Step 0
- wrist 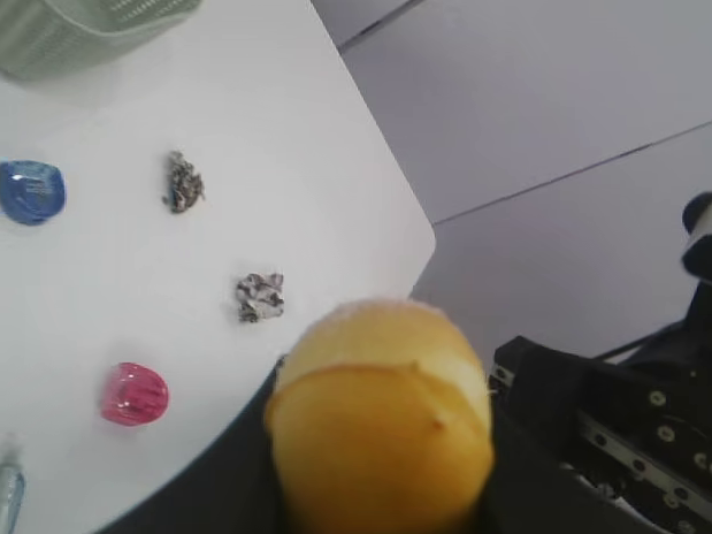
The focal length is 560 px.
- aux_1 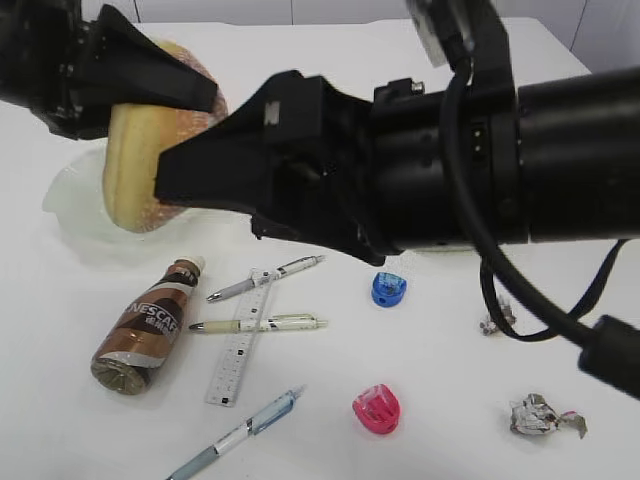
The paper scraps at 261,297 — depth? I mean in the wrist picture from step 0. 19.3 inches.
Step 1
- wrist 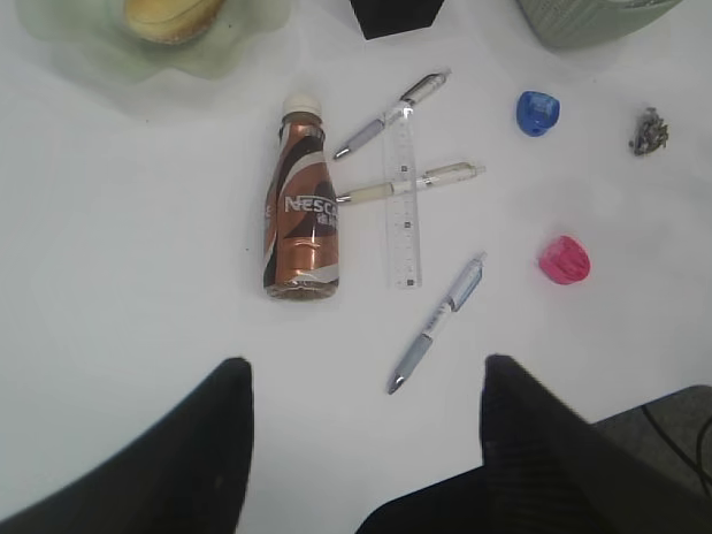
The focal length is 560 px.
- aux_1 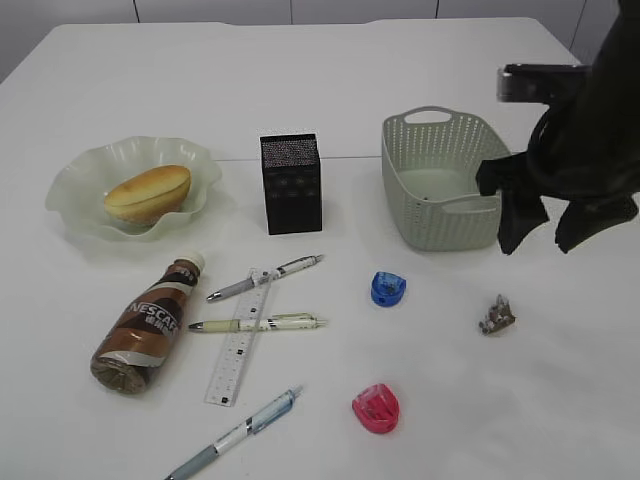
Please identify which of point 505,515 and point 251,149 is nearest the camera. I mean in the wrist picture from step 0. Point 505,515.
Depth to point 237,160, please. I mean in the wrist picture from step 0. 20.9 inches.
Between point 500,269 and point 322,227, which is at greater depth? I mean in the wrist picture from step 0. Point 500,269.
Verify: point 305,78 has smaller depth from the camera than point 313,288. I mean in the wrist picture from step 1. No.
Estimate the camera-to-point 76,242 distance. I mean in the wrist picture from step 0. 15.1 inches.
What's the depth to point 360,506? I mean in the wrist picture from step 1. 16.9 inches.
